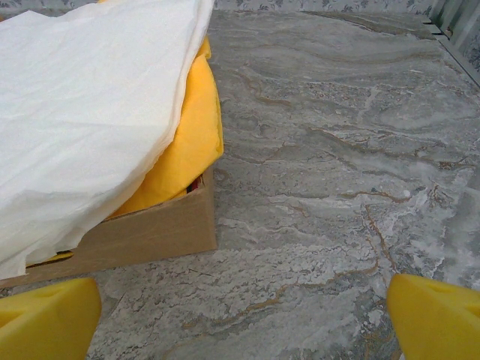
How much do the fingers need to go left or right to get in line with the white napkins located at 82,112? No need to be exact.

Left 3 inches.

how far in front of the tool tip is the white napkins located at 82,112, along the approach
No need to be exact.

4 inches.

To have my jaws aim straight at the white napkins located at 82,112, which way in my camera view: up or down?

Up.

